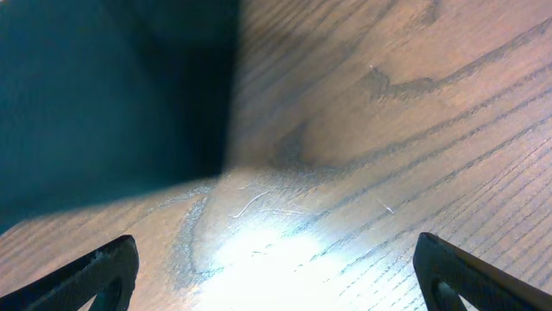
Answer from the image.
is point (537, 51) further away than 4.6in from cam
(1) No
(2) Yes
(2)
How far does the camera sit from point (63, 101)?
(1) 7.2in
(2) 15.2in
(1)
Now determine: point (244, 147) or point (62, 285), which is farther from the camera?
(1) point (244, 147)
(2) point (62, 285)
(1)
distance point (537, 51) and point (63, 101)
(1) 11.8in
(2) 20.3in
(1)
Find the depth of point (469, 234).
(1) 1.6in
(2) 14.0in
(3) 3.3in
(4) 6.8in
(4)
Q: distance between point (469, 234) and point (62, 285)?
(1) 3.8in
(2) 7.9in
(2)
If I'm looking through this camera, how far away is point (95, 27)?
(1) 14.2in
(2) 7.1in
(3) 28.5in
(2)
